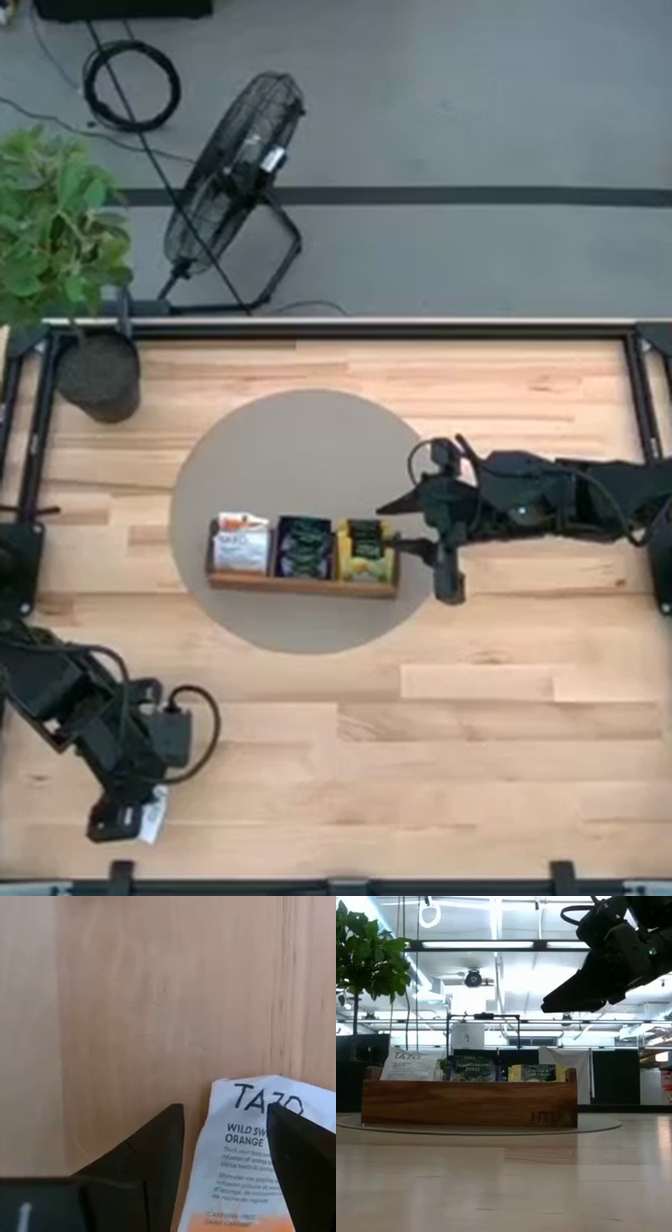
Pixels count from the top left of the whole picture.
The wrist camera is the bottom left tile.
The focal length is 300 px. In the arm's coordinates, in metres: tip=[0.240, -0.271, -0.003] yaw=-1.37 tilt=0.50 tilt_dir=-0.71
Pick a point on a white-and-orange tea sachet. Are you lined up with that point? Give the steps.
White-and-orange tea sachet: pixel (256, 1148)
Going straight down, the gripper lands at: (226, 1119)
Error right in the image ≈ 0.009 m
Error up in the image ≈ -0.010 m
Image right, in the arm's axes = (cos(yaw), sin(yaw)) = (cos(-1.37), sin(-1.37)) = (0.199, -0.980)
Image up, in the arm's axes = (-sin(yaw), cos(yaw)) = (0.980, 0.199)
Move = error right × image right + error up × image up = 0.009 × (0.199, -0.980) + (-0.010) × (0.980, 0.199) = (-0.008, -0.011) m
Target = tip + move = (0.240, -0.271) + (-0.008, -0.011) = (0.232, -0.282) m
Length of the move = √((-0.008)² + (-0.011)²) = 0.014 m
Lined up (within 0.02 m)? 0.014 < 0.02, so yes
